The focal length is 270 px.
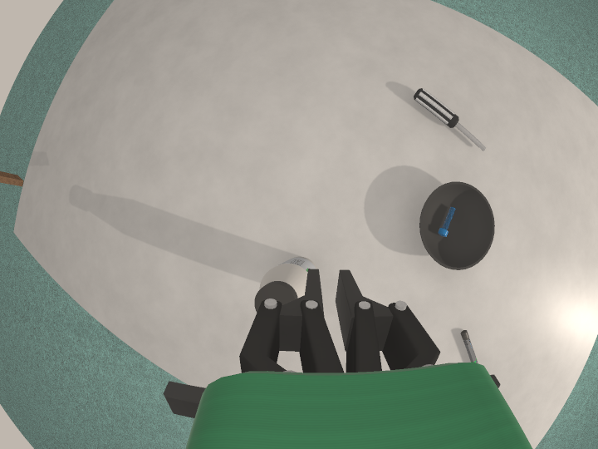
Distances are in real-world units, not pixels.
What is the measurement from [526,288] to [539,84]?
35.4 centimetres

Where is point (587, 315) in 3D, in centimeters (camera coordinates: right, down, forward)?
(52.2, 16.4, 26.9)

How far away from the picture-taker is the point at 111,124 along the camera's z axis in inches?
15.32

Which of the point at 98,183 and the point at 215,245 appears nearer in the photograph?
the point at 215,245

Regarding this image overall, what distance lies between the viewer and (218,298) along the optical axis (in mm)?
348

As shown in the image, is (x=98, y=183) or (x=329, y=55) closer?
(x=329, y=55)

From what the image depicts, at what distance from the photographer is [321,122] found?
0.34 meters

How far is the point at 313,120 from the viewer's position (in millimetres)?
344

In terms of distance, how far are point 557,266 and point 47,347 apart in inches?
116.14

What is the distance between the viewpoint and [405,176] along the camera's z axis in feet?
1.07

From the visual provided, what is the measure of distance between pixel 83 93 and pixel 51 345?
2.27 meters

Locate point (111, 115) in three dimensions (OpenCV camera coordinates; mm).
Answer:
(-346, -202, 391)

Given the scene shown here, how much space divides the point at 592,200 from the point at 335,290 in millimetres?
499

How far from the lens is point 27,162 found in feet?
5.08

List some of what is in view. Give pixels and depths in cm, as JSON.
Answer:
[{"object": "screwdriver", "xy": [443, 113], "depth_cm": 30.5}, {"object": "pencil", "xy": [468, 346], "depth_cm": 29.4}, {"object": "bolt", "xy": [446, 224], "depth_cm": 30.4}, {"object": "bottle", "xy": [287, 277], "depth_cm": 21.2}]

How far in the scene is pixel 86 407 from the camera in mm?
1358

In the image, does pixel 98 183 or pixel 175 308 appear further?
pixel 98 183

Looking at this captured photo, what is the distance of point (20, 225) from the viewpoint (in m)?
0.42
